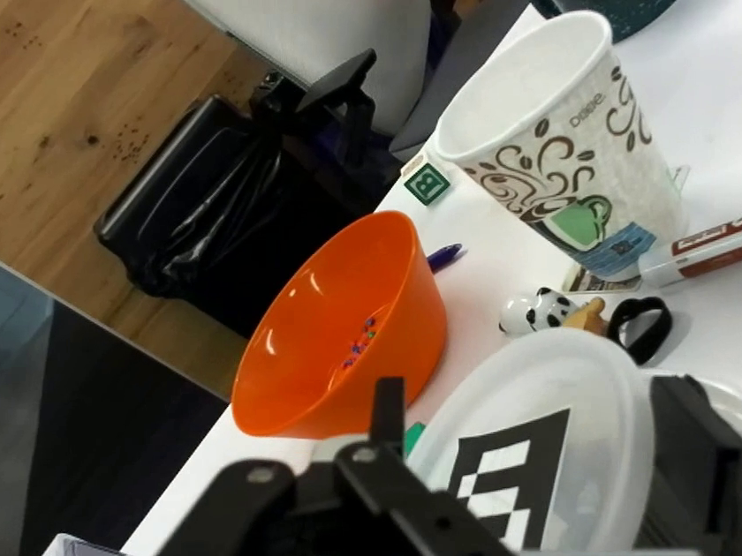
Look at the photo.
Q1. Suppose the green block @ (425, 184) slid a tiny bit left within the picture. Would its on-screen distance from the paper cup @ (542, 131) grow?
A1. Yes

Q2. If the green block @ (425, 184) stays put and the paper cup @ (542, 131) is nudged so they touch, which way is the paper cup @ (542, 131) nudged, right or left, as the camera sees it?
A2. Left

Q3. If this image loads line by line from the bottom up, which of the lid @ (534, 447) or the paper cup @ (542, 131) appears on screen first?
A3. The lid

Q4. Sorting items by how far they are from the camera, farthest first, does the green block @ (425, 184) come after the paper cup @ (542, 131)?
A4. No

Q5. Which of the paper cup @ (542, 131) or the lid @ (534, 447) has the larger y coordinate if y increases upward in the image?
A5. The paper cup

